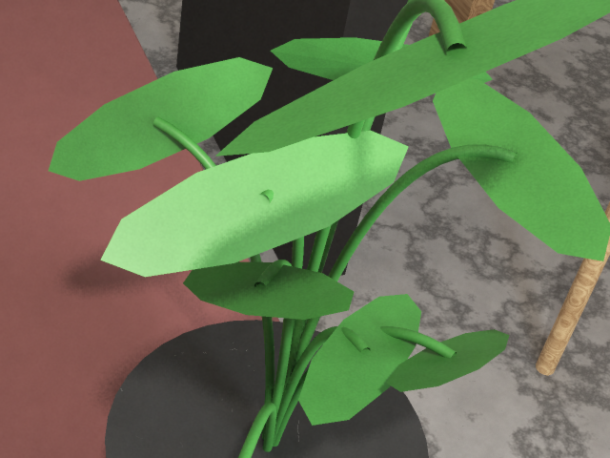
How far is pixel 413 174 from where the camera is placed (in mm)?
340

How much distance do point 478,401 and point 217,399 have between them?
1.048m

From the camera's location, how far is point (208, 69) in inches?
15.03

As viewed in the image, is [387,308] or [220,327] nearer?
[387,308]

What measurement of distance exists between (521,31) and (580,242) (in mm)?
112

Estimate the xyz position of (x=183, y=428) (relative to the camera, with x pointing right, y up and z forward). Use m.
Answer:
(-0.052, -0.086, 0.454)

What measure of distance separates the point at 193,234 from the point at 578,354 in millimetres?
1356

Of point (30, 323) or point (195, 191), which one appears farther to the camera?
point (30, 323)

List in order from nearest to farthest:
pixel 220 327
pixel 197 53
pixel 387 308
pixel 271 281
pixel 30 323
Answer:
pixel 271 281 → pixel 387 308 → pixel 220 327 → pixel 30 323 → pixel 197 53

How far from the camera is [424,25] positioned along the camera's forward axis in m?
2.217

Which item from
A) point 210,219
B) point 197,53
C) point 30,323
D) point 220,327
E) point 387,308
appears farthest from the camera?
point 197,53

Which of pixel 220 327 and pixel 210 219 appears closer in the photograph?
pixel 210 219

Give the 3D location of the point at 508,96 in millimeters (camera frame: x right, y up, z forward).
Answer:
(397, 257, 2061)

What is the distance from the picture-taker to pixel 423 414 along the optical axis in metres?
1.432

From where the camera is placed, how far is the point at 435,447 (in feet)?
4.569

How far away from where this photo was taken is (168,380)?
472 mm

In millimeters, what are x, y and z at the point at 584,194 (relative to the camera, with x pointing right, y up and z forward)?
(81, 10, 304)

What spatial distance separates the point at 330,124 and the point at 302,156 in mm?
117

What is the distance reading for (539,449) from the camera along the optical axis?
1418 mm

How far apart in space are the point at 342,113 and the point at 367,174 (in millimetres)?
120

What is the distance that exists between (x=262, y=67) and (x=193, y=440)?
16.7 centimetres

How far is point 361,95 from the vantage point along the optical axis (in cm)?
19.6

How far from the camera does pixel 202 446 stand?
17.67 inches
